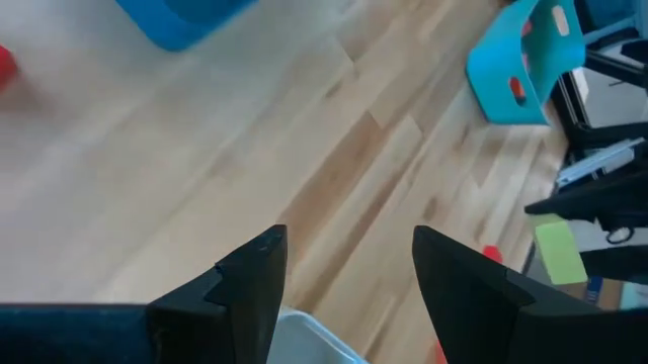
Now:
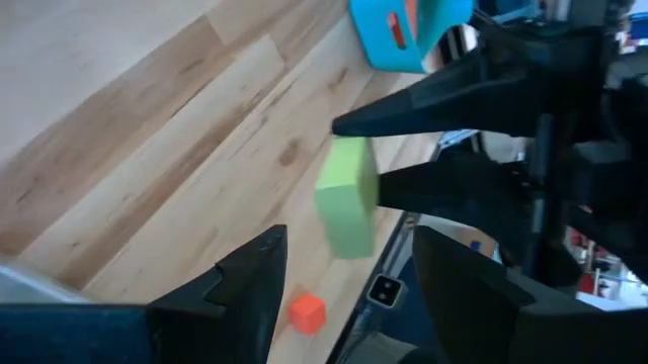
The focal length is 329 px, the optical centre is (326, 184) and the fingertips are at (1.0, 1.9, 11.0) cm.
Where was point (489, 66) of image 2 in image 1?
out of view
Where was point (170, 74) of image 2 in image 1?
[348, 160]
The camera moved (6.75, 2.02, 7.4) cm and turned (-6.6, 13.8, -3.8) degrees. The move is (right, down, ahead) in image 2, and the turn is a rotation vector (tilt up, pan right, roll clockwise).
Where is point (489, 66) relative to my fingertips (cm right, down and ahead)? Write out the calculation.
In image 1: out of view, so can't triangulate
Depth by eye ≈ 13.9 cm
Right of the camera ≈ 7.0 cm
Down from the camera ≈ -5.1 cm
Offset = (right, down, depth) − fingertips = (7.0, -5.1, 13.9) − (1.0, 1.9, 11.0) = (6.0, -7.0, 2.9) cm
Between the fingers? no
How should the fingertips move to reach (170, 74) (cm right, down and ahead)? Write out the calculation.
In image 1: (348, 160)
Lens distortion: small
Corrected for the turn = (348, 160) rotated by (6.6, -13.8, 3.8) degrees = (271, 120)
Disparity in x = 271 − 170 = 101 px
Pixels from centre = 271 − 326 = -55 px
Depth = (focal length × move right − pixels from centre × move ahead) ÷ disparity = (329 × 6.75 − (-55) × 7.4) ÷ 101 = (2220.75 − (-407)) ÷ 101 = 2627.75 ÷ 101 = 26.0 cm
Right of the camera = (x − centre x) × depth ÷ focal length = (170 − 326) × 26.0 ÷ 329 = -12.3 cm
Down from the camera = (y − centre y) × depth ÷ focal length = (74 − 184) × 26.0 ÷ 329 = -8.7 cm
Offset = (right, down, depth) − fingertips = (-12.3, -8.7, 26.0) − (1.0, 1.9, 11.0) = (-13.3, -10.6, 15.0) cm
Between the fingers? no
